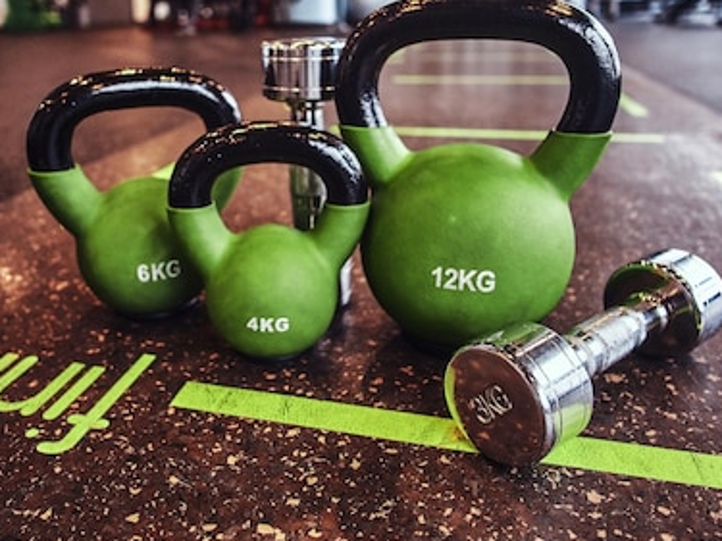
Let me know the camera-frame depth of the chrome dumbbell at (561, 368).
497 millimeters.
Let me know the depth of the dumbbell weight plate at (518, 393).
498 millimeters.
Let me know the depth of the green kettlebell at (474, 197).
608 millimeters.
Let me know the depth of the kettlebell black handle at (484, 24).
585 millimeters.
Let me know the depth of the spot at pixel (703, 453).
553 millimeters.
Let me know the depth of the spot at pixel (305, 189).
709 millimeters.
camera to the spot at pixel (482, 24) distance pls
585 millimeters.
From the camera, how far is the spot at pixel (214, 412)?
604 millimeters.
